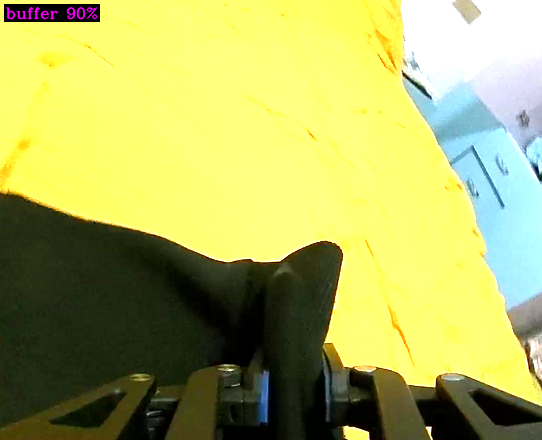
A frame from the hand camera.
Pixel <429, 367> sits 34.3 centimeters from the camera.
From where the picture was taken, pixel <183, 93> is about 36.1 centimeters away.
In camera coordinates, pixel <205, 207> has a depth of 29.0 centimeters.
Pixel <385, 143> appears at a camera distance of 62.3 centimeters.
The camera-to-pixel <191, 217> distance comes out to 27.6 centimeters.
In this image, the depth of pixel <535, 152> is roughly 161.6 centimeters.
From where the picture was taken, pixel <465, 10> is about 163.2 centimeters away.
